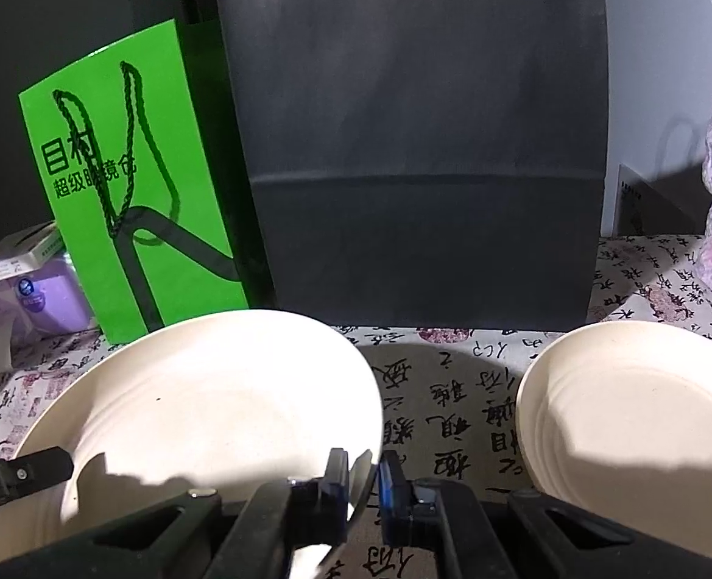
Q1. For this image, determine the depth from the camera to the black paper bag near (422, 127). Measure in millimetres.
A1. 296 mm.

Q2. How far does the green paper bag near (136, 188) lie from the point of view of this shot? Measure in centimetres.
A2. 34.9 cm.

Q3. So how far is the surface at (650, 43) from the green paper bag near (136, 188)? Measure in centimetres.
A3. 132.1 cm.

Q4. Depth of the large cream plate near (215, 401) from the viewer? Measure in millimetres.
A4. 219 mm.

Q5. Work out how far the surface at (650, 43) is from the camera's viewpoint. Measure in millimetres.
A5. 937 mm.

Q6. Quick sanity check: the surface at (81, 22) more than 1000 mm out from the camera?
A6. Yes.

